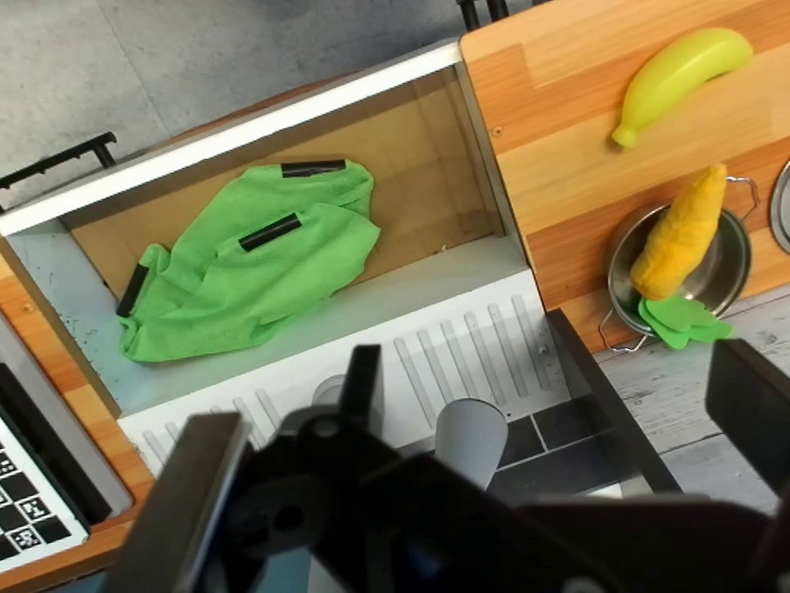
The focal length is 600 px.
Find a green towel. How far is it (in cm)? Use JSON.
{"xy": [251, 280], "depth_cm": 48.3}
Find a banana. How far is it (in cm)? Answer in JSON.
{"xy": [682, 78], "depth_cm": 35.1}
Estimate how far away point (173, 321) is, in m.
0.50
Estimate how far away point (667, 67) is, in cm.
35.0
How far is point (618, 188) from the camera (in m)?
0.39
